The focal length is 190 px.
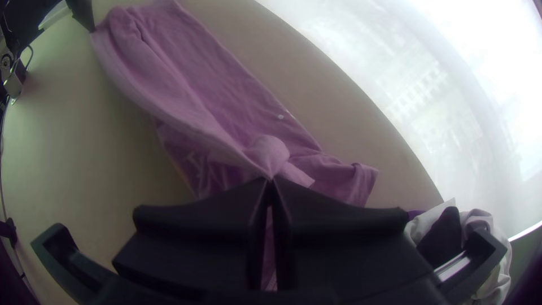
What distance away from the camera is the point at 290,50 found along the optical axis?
1.127 ft

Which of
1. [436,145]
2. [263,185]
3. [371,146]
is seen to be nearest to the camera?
[263,185]

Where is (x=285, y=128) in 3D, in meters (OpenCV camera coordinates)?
(0.018, -0.001, 0.247)

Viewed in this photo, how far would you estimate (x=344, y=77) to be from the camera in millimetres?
349

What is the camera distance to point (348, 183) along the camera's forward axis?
0.630 ft

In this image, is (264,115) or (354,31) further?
(354,31)

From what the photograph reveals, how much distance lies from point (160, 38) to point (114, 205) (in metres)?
0.277

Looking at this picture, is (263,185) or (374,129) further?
(374,129)

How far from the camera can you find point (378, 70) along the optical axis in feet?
1.368

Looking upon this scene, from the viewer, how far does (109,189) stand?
155mm

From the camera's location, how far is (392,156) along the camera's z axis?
28.9 cm

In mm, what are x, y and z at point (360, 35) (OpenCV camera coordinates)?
(223, -237, 410)

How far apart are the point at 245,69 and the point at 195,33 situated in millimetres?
126

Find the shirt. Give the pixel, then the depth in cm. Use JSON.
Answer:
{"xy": [226, 95], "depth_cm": 25.2}

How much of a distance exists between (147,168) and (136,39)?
0.691ft

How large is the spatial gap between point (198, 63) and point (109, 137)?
168mm

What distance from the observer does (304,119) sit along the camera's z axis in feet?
0.894

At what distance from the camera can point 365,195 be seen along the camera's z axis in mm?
195
